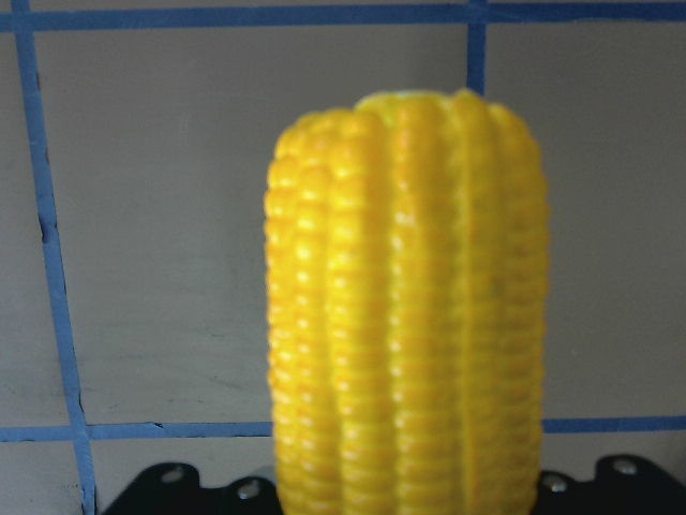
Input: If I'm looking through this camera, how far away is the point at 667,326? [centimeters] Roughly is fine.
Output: 29 centimeters
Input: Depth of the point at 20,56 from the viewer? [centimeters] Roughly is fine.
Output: 26 centimeters
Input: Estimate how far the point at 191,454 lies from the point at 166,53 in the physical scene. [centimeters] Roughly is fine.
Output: 24 centimeters
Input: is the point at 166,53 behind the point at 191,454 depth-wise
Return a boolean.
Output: false
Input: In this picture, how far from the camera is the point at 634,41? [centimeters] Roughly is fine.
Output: 26 centimeters
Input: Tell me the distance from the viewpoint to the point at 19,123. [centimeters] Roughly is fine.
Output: 27 centimeters
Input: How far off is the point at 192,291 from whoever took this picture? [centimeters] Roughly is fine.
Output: 29 centimeters
